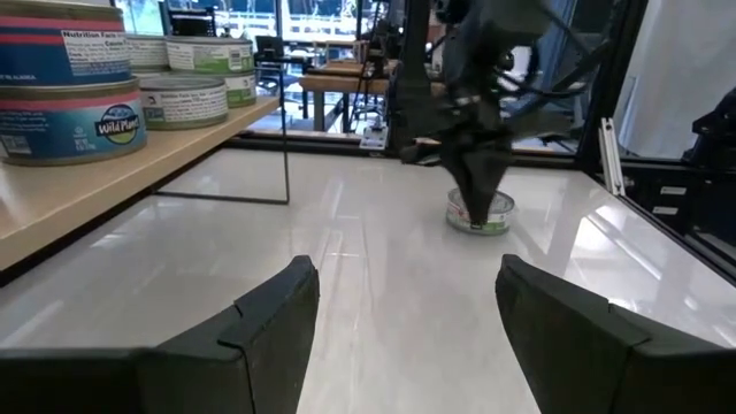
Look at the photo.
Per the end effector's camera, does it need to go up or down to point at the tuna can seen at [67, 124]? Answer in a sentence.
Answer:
Head up to aim at the tuna can seen at [67, 124].
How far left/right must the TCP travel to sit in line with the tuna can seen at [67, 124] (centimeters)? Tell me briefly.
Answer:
From here, 28.8 cm left.
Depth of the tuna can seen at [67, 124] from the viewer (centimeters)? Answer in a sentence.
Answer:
The tuna can seen at [67, 124] sits about 33.5 cm away.
